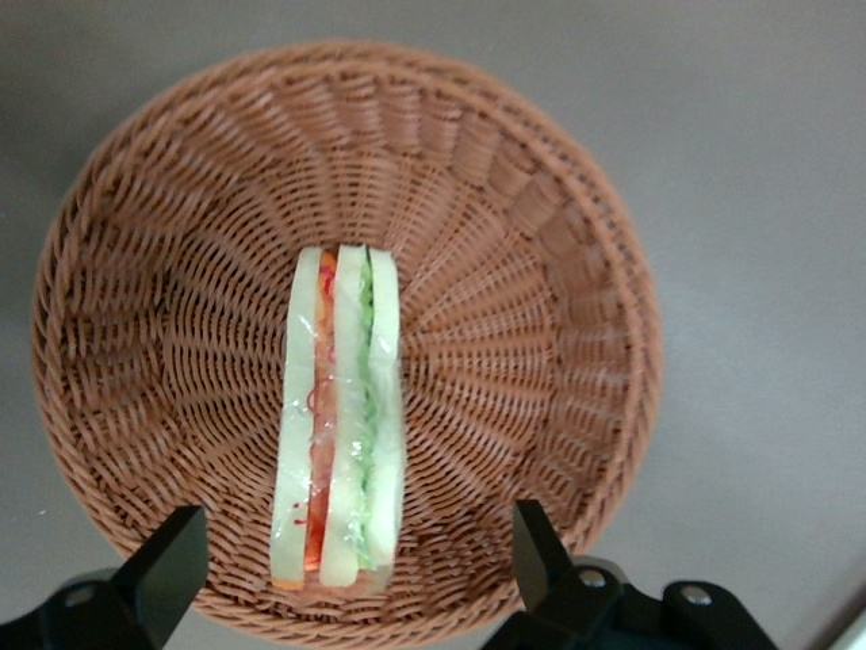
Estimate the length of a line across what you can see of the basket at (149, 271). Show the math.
Actual size ≈ 28.9 cm
Opposite edges: (33, 346), (661, 346)
Size in the image = 661 − 33 = 628 px
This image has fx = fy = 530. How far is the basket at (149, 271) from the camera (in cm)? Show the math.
Distance = focal length × actual size ÷ size in the image = 530 × 28.9 ÷ 628 = 24.4 cm
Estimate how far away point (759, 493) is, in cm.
32.1
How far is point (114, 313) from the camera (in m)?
0.261
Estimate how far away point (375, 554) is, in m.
0.191
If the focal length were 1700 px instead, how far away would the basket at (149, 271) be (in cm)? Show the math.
Distance = focal length × actual size ÷ size in the image = 1700 × 28.9 ÷ 628 = 78.2 cm
